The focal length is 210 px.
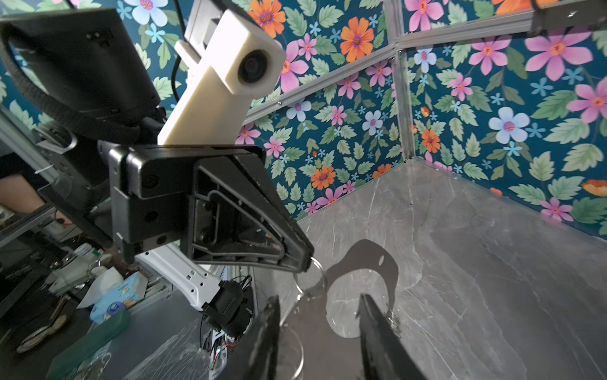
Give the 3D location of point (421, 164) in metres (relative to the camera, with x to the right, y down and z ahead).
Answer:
(0.394, -0.067, 0.813)

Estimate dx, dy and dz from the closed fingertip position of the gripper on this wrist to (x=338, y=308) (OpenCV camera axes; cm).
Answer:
(4.8, 22.4, 40.3)

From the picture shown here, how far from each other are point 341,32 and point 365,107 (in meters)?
0.241

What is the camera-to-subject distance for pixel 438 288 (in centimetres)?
45.9

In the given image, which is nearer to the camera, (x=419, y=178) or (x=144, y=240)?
(x=144, y=240)

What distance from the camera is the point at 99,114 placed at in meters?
0.147

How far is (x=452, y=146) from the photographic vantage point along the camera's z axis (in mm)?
702

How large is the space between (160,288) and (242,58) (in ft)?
3.037

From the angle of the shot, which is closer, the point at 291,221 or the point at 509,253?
the point at 291,221

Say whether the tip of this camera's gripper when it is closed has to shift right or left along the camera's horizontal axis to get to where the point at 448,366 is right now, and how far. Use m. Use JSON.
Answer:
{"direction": "right", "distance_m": 0.222}

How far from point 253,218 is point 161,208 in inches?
2.03

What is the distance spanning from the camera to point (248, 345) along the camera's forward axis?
66 millimetres

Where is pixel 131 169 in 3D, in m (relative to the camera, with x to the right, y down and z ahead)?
(-0.091, -0.006, 0.103)

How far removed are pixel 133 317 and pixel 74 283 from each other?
1.821ft

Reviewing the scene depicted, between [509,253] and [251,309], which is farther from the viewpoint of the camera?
[251,309]

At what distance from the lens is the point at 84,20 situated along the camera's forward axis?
0.411 feet

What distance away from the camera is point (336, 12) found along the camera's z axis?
0.634 meters

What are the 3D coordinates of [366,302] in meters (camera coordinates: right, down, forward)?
(0.019, 0.045, 0.086)

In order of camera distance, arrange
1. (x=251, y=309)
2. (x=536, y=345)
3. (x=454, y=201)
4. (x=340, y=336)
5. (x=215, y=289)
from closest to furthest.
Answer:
(x=340, y=336) → (x=536, y=345) → (x=215, y=289) → (x=251, y=309) → (x=454, y=201)

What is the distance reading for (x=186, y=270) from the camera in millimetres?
437

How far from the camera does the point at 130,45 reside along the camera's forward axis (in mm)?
150

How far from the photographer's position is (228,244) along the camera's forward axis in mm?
138

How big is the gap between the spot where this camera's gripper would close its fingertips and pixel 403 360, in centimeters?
4.5

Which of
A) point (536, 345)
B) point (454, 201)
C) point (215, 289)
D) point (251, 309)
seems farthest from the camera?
point (454, 201)

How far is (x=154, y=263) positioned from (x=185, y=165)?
415 millimetres

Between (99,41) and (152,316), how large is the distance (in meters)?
0.807

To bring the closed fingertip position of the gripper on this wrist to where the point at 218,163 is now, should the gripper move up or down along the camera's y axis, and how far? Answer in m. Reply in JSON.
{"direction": "up", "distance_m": 0.062}
